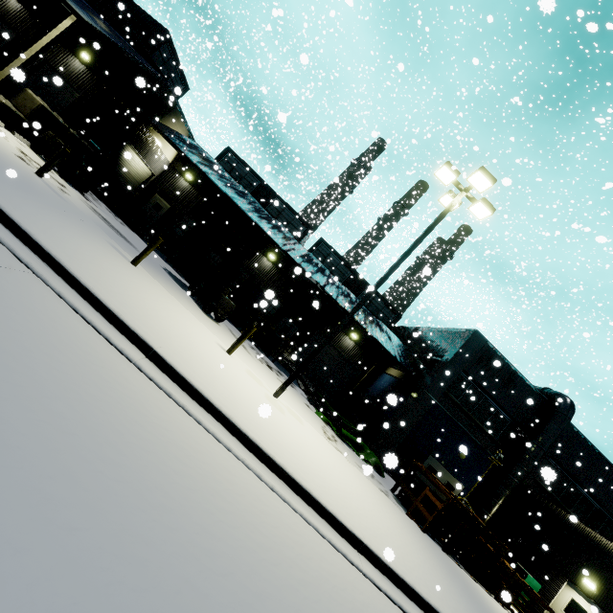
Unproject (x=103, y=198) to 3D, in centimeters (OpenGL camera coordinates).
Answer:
(-1218, 648, -1842)

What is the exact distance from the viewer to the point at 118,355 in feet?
15.2

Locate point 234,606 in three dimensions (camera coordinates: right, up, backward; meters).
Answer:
(-0.61, -2.54, -2.59)

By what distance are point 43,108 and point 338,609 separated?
19849 mm

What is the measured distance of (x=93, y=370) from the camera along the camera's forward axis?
150 inches

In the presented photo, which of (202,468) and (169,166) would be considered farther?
(169,166)

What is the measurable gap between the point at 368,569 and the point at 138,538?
443 cm

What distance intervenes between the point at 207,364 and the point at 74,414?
3923 mm

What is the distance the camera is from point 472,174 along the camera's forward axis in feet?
32.9

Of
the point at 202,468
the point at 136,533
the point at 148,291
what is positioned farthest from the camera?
the point at 148,291

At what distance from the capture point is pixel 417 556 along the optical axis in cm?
738

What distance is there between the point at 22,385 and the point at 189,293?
315 inches

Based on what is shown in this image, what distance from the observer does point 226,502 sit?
3.70 metres

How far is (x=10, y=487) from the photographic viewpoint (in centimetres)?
200

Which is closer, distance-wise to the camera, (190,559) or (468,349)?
(190,559)

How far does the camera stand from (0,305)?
135 inches

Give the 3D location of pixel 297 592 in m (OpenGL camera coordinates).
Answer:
(-0.10, -3.13, -3.36)

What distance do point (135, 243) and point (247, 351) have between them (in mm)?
7595

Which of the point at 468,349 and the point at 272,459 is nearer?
the point at 272,459

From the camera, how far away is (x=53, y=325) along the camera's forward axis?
3.92 meters

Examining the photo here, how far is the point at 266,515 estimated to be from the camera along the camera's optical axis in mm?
4160

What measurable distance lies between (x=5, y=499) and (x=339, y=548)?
475 cm

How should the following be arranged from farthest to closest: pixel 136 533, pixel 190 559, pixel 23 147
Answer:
1. pixel 23 147
2. pixel 190 559
3. pixel 136 533
